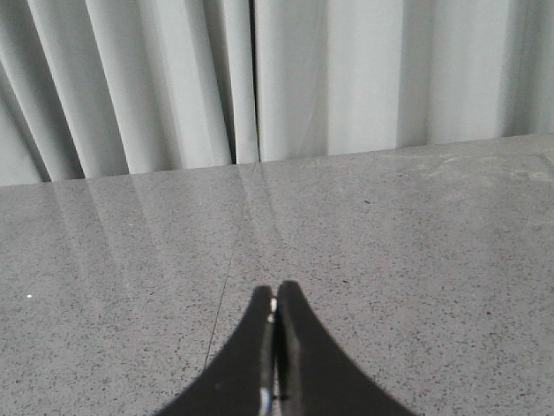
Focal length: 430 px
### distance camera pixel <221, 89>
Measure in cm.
73 centimetres

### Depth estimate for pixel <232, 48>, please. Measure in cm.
67 centimetres

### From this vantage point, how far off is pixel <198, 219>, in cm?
59 centimetres

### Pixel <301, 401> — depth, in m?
0.07 metres

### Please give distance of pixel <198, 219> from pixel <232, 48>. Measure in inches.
11 inches

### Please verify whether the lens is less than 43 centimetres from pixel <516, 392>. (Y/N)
Y

